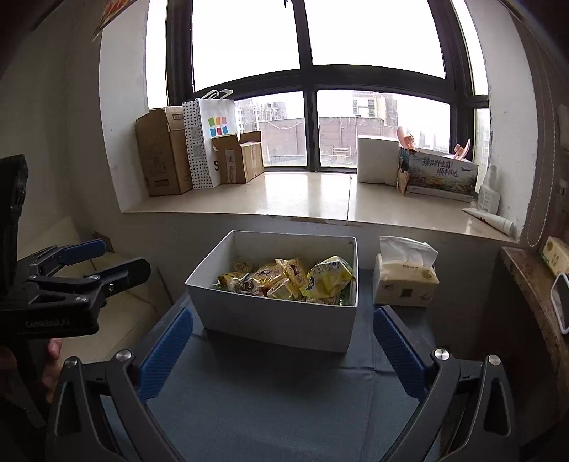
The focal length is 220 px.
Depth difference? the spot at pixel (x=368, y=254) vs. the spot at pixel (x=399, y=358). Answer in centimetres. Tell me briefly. 44.8 cm.
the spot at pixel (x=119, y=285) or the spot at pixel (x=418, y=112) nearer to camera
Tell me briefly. The spot at pixel (x=119, y=285) is nearer.
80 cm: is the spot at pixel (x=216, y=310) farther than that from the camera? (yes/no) No
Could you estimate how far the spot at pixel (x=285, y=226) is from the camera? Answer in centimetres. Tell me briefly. The spot at pixel (x=285, y=226) sits about 56.2 cm away.
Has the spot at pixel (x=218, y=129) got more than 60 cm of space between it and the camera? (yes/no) Yes
